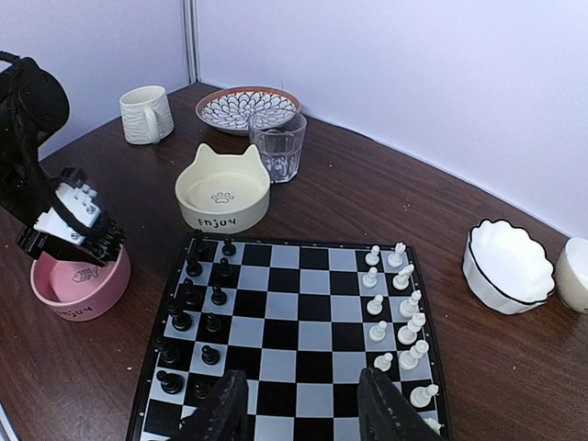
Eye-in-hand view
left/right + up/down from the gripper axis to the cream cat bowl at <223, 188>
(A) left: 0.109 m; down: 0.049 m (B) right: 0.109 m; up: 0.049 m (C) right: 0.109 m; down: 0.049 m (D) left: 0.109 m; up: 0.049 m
A
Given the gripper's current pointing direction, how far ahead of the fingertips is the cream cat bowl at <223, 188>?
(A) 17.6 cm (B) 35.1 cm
B
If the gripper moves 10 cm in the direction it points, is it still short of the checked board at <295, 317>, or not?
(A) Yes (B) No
A
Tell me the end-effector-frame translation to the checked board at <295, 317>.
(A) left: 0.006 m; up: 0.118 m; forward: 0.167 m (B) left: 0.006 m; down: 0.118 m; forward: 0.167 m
B
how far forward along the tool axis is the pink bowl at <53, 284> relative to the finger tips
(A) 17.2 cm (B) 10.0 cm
A
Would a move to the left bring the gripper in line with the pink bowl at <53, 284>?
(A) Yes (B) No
A
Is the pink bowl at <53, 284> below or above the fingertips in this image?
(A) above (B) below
A
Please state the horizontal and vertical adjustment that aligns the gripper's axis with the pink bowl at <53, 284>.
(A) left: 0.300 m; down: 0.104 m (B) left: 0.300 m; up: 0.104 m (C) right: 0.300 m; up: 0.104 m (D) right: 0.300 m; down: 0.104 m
A
